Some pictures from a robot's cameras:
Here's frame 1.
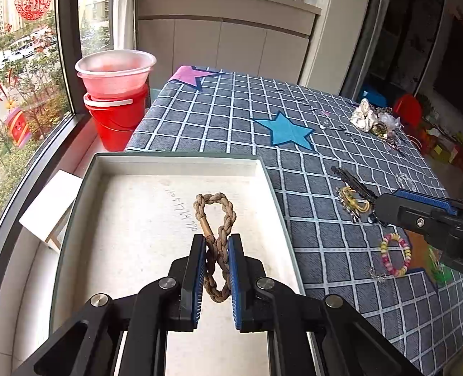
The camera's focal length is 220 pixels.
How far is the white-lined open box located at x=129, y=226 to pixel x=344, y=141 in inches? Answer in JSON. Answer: {"answer_in": 16.7}
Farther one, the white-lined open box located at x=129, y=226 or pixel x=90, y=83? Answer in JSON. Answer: {"answer": "pixel x=90, y=83"}
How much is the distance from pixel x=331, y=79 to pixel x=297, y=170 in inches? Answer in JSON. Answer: {"answer_in": 50.4}
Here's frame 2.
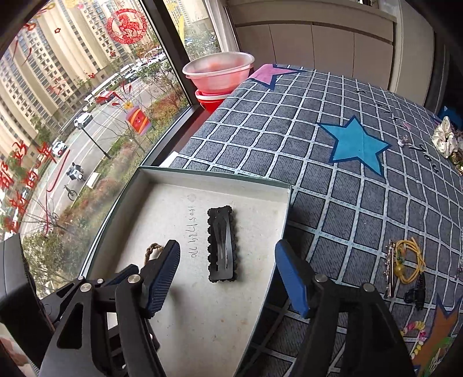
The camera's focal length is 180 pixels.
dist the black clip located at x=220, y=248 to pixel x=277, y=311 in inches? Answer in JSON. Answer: {"answer_in": 3.3}
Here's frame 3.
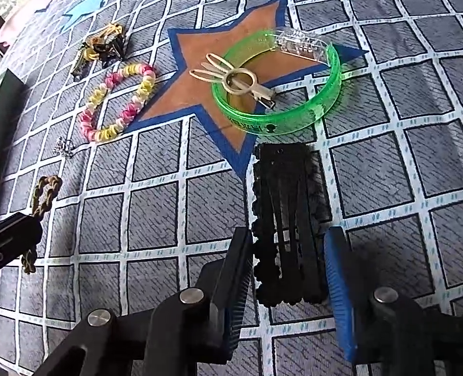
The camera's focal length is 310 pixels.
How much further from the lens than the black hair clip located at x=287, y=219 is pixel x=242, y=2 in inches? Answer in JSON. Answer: {"answer_in": 3.9}
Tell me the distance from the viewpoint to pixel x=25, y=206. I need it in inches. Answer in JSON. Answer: {"answer_in": 8.9}
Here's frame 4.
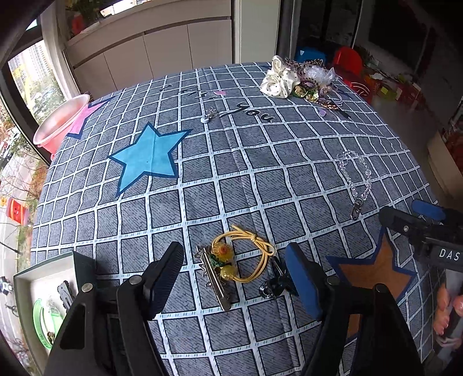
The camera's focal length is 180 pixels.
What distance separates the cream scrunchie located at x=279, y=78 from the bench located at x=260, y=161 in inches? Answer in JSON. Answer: {"answer_in": 7.9}
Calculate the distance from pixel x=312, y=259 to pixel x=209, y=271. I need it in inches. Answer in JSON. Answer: {"answer_in": 3.8}
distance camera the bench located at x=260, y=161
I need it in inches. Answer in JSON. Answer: {"answer_in": 8.0}
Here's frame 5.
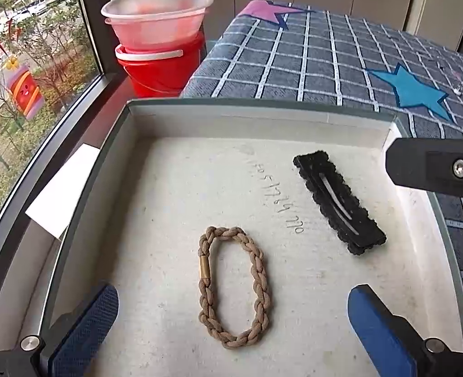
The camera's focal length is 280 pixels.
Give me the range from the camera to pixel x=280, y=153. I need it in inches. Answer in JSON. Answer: {"answer_in": 7.9}
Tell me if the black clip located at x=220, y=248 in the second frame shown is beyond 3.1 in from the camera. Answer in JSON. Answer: {"answer": true}
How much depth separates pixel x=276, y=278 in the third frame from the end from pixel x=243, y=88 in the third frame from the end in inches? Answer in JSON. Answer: {"answer_in": 2.1}
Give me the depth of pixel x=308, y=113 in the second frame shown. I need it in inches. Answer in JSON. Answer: {"answer_in": 10.0}
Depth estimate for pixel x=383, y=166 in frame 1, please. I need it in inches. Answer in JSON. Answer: {"answer_in": 15.2}
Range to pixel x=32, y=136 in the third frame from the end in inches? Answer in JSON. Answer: {"answer_in": 10.4}
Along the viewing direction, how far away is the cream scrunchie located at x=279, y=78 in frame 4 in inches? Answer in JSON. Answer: {"answer_in": 10.7}
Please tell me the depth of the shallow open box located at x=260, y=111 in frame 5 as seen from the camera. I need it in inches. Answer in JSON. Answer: {"answer_in": 7.7}
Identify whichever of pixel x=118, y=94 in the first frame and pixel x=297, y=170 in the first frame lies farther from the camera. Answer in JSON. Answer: {"answer": "pixel x=118, y=94 in the first frame"}
